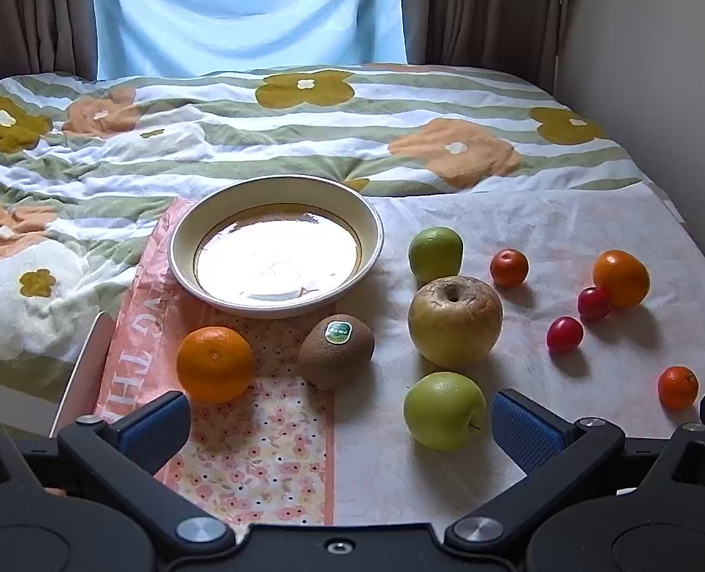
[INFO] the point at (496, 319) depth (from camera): 34cm
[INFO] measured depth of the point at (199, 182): 90cm
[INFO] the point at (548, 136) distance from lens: 107cm
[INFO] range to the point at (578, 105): 138cm
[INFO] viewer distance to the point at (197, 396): 32cm
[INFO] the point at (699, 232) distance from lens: 94cm
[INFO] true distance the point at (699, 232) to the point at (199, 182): 118cm
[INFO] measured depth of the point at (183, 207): 51cm
